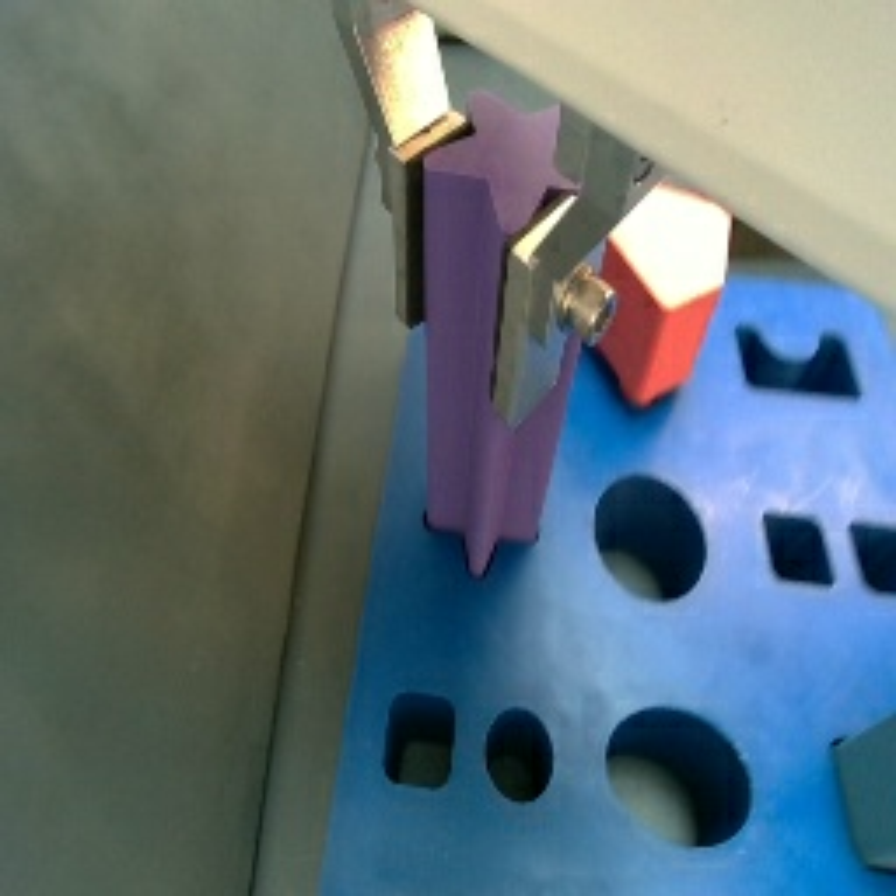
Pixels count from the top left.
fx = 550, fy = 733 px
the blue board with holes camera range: 0.19m
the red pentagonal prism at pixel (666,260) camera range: 0.22m
